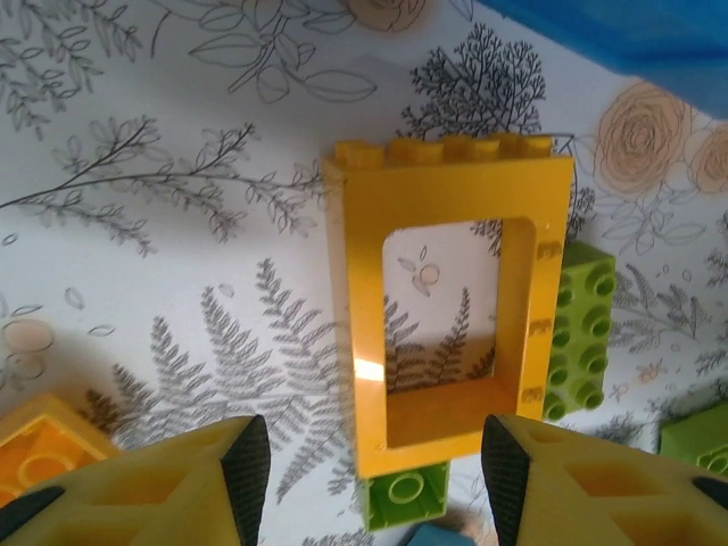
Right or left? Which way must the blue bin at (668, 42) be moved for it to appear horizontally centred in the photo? Left.
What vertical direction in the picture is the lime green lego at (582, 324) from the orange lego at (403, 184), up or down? Down.
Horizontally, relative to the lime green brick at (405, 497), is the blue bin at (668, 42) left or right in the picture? Right.
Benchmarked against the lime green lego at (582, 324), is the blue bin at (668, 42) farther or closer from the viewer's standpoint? Closer.
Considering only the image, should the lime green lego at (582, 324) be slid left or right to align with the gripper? Left.
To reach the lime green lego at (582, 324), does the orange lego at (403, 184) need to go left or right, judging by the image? Right.
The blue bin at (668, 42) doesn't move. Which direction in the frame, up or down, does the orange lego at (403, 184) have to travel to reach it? Up.
